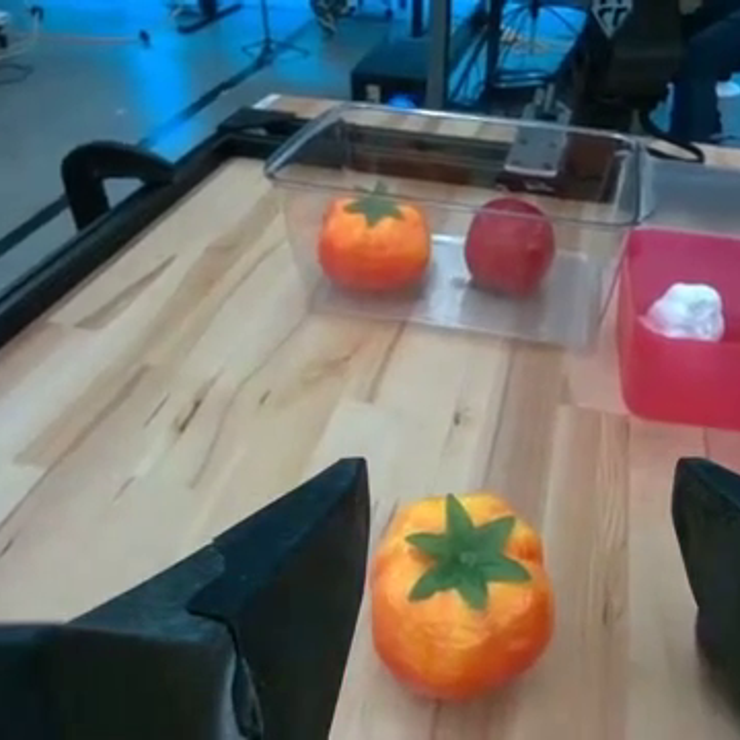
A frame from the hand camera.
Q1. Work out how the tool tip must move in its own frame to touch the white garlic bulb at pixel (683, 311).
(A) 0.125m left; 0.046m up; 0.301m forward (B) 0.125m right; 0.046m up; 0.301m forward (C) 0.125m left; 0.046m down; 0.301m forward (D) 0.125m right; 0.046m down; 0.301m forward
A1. D

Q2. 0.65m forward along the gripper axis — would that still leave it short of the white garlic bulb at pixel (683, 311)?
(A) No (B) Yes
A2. A

